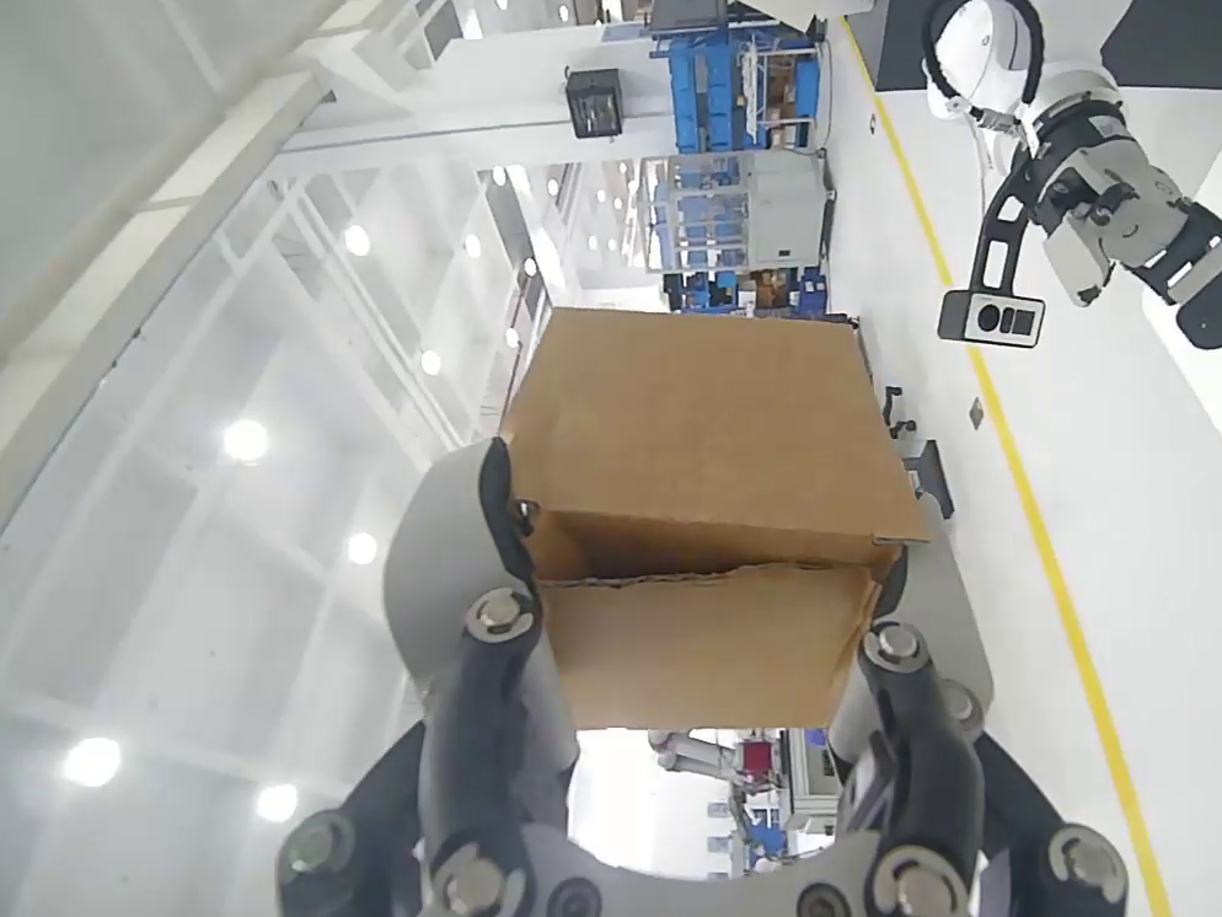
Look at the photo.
[request] Width across the box located at column 713, row 480, please.
[reply] From the image, the width of the box located at column 713, row 480 is estimated at 7.1 centimetres.
[request] How long is the box located at column 713, row 480 in reality?
[reply] Judging from the image, the box located at column 713, row 480 is about 10.3 centimetres long.
